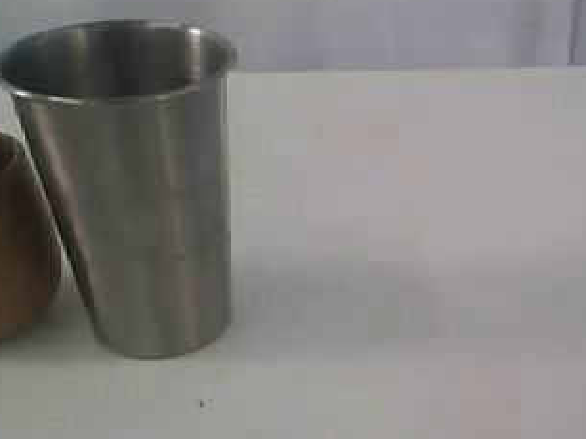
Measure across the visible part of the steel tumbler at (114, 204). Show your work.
Real size ≈ 13.6 cm
Edges: (114, 21), (114, 348)
Size in pixels = 348 - 21 = 327 px
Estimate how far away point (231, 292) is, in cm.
43.9
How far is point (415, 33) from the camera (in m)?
0.78
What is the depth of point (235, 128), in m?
0.64
